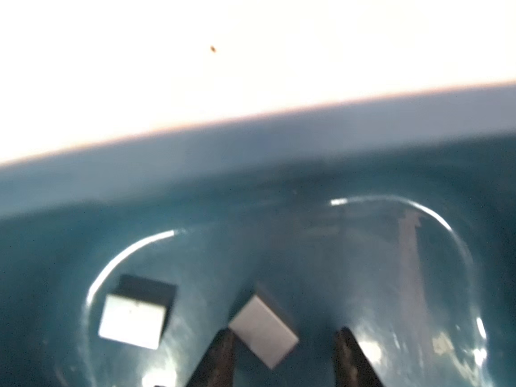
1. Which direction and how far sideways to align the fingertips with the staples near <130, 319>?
4.4 cm left
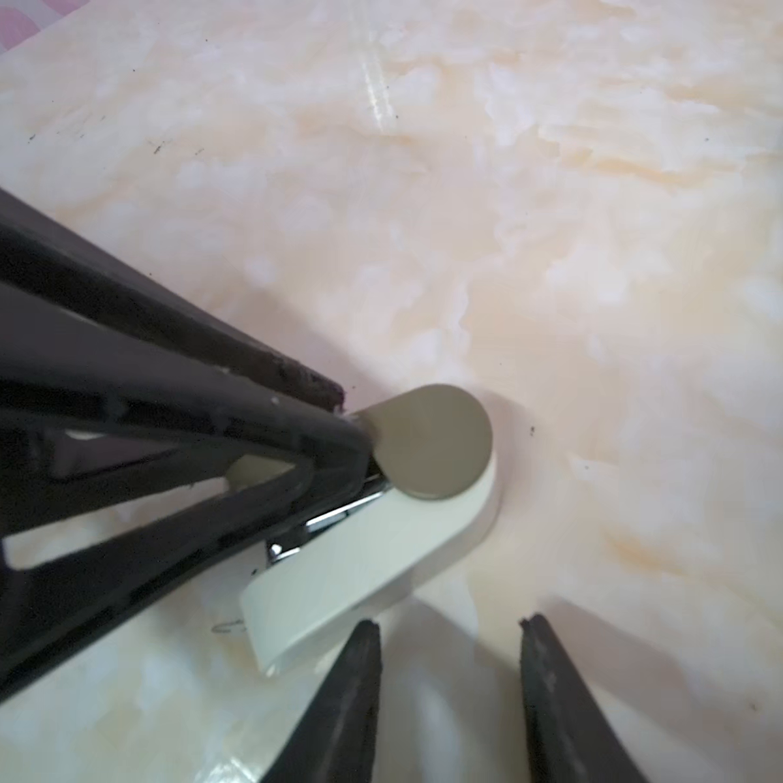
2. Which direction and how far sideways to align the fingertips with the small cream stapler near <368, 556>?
1.5 cm left
